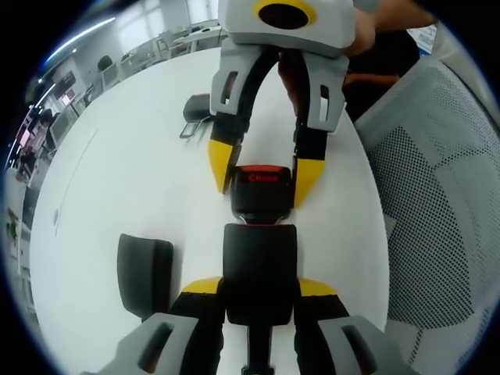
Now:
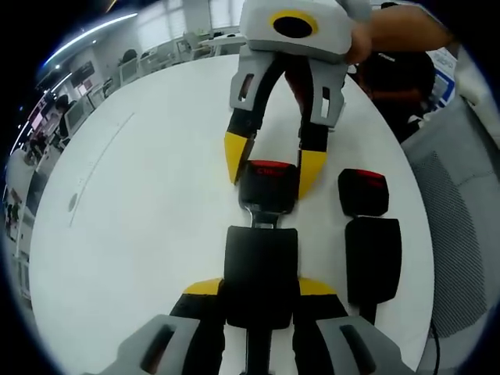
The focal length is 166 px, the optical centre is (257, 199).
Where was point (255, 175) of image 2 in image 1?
moved
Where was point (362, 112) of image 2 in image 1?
hidden
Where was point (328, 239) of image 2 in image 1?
[213, 242]
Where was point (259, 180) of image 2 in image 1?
moved
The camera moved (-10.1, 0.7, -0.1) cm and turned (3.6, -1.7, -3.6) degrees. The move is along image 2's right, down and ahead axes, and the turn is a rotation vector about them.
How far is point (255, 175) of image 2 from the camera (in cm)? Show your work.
Same point in image 1: it moved, so can't triangulate
Estimated depth ≈ 13.8 cm
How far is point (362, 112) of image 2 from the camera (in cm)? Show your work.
Same point in image 1: hidden, so can't triangulate
Estimated depth ≈ 24.2 cm
